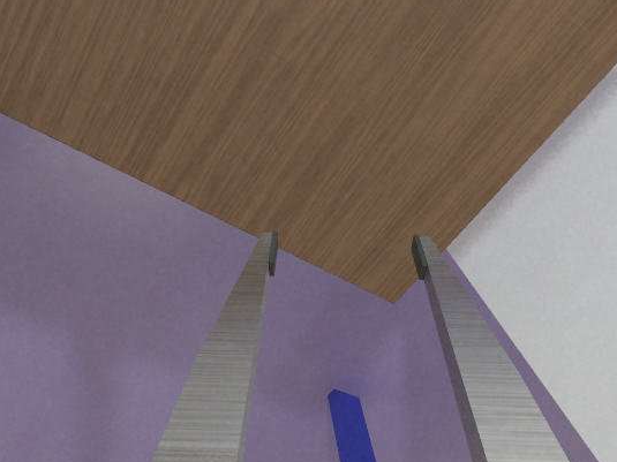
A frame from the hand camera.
Question: Report fingertip-to-point (354, 80) range. [centimeters] Tell me briefly.
Answer: About 27 centimeters straight-line.

Question: Report fingertip-to-point (225, 166) range. [centimeters] Tell me briefly.
Answer: About 29 centimeters straight-line.

Question: Report fingertip-to-point (162, 86) range. [centimeters] Tell me briefly.
Answer: About 29 centimeters straight-line.

